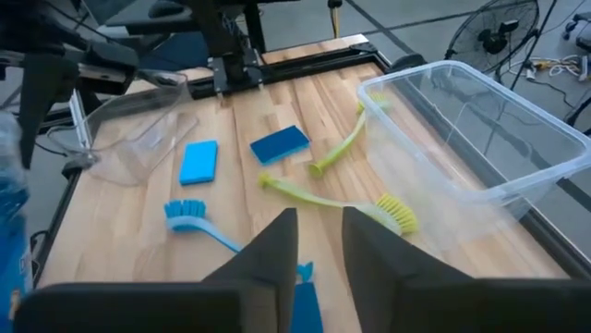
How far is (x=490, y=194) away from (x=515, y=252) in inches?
6.78

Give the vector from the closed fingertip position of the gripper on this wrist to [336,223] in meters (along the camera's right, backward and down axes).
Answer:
(0.058, -0.358, 0.067)

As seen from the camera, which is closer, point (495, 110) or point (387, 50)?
point (495, 110)

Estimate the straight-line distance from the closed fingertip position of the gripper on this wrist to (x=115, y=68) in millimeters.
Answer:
226

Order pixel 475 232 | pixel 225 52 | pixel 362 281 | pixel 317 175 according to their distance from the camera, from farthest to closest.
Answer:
pixel 225 52
pixel 317 175
pixel 475 232
pixel 362 281

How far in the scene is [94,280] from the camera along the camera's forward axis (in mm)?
444

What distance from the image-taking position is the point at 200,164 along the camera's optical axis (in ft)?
1.88

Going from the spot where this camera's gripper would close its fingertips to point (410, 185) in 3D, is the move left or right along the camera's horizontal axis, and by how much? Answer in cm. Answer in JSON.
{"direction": "right", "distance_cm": 15.8}

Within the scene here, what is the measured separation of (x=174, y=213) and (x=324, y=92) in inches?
17.58

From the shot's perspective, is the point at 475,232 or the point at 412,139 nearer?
the point at 475,232

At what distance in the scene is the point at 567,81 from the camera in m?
2.02

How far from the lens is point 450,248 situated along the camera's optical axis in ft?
1.38

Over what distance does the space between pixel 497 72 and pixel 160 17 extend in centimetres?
216.5

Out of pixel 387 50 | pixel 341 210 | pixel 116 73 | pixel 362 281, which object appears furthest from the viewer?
pixel 387 50

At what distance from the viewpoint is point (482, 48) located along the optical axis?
1894mm

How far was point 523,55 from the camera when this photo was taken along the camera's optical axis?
2.26 meters

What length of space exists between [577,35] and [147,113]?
3.15 m

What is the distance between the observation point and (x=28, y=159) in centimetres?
19.2

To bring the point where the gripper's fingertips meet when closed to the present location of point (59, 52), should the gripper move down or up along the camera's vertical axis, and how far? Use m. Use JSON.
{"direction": "up", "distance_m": 0.103}

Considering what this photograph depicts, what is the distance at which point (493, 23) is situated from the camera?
177.5cm

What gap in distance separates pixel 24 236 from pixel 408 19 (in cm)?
346.9

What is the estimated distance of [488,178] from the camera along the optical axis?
1.559 ft

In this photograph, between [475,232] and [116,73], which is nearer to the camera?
[116,73]

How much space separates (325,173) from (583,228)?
1420 mm

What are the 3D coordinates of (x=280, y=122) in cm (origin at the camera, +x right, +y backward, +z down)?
(-2.8, -66.2, -10.1)

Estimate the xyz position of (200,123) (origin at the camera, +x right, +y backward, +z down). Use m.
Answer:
(-0.214, -0.696, -0.104)

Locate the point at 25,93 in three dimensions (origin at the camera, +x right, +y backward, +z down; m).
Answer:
(-0.178, -0.198, -0.050)
